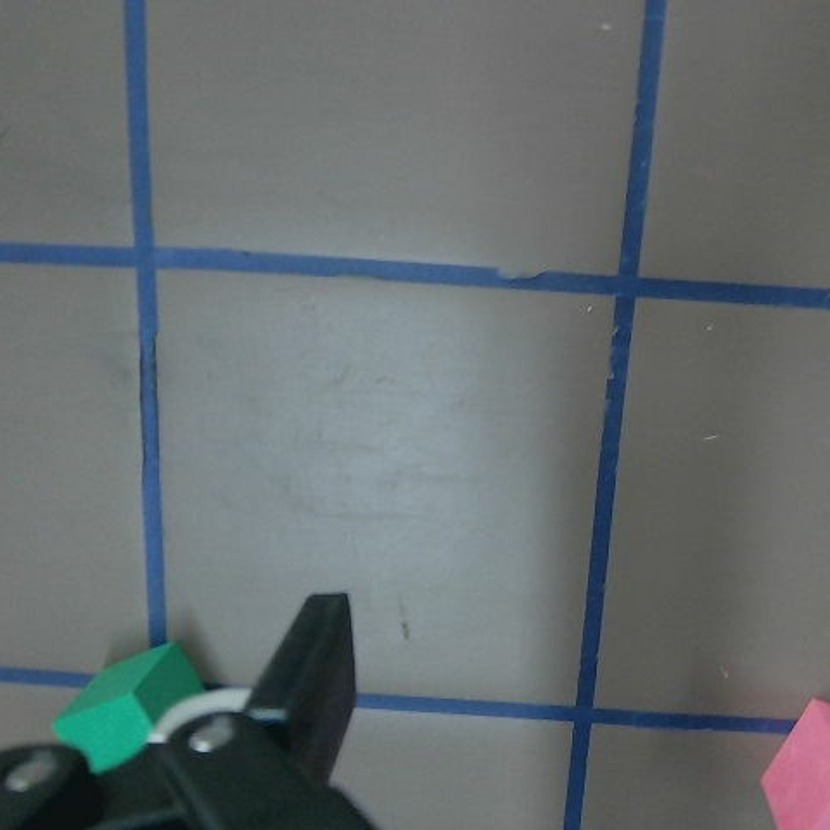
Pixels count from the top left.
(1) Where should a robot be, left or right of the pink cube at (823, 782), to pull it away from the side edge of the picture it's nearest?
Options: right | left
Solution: left
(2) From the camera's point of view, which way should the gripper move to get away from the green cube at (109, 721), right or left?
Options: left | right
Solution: right
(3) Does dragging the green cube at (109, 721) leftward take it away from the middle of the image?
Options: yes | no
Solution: yes
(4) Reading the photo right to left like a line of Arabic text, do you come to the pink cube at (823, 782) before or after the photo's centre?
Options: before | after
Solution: before
